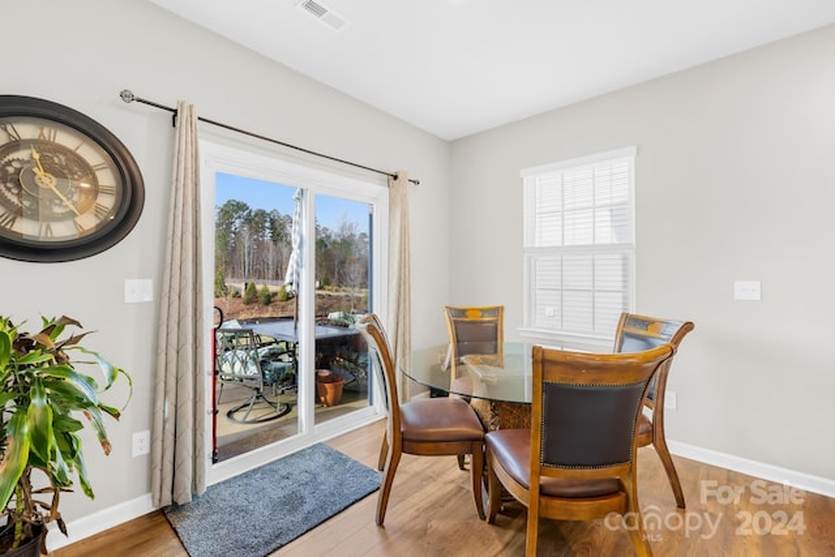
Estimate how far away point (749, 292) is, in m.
2.586
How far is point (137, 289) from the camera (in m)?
2.111
